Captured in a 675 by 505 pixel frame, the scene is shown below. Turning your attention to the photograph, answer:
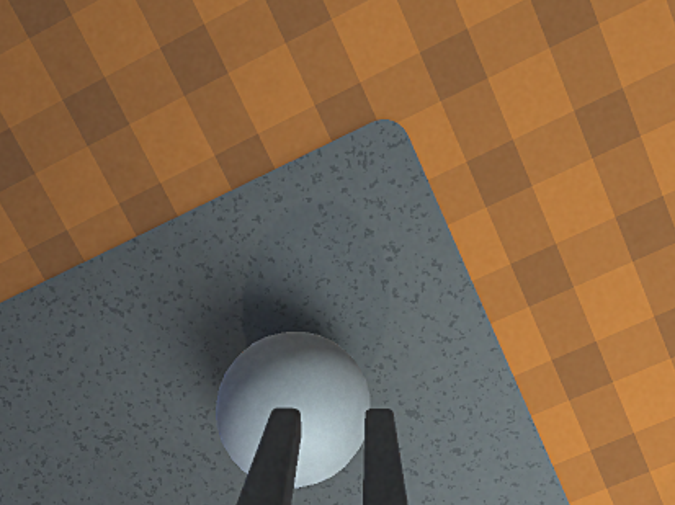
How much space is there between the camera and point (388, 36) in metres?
0.26

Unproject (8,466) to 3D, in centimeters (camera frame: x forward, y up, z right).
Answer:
(30.5, -11.2, -17.1)

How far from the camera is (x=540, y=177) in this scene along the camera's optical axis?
26.1cm

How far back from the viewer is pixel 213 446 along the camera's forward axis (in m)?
0.29

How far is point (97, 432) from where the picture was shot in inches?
11.70

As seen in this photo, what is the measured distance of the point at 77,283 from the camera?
288 mm

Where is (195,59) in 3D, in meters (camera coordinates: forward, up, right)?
(0.270, 0.086, -0.063)

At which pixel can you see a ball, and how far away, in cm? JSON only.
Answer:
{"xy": [299, 384], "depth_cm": 22.1}

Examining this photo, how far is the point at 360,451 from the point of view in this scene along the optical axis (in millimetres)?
284

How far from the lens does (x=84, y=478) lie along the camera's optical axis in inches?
11.86

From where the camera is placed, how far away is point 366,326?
0.906 ft
